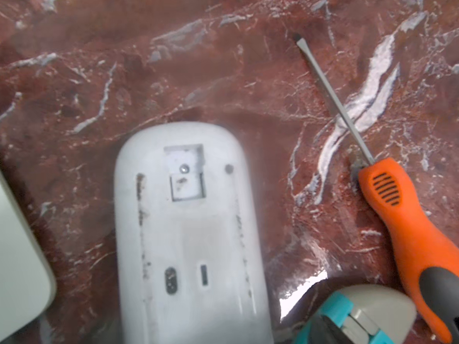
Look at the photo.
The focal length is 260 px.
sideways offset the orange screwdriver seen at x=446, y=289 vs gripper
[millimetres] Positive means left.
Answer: -93
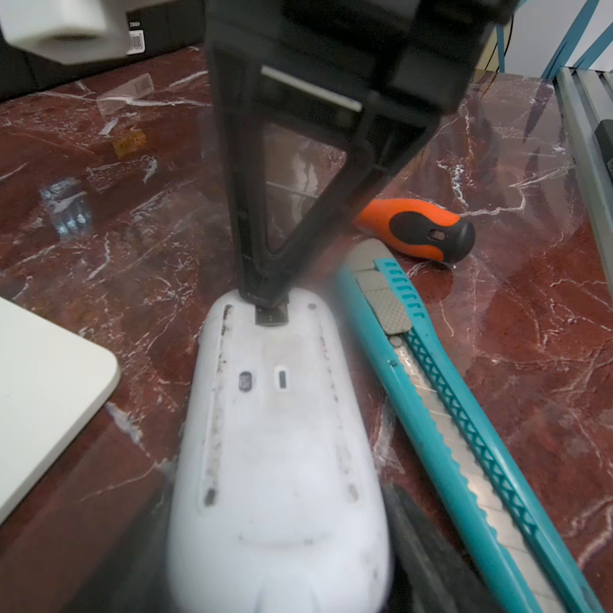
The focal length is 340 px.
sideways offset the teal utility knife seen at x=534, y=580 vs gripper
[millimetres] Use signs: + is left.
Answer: -69
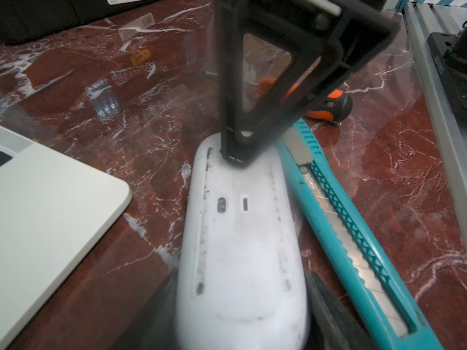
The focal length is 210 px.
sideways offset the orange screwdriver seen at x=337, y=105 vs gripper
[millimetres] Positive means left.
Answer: -77
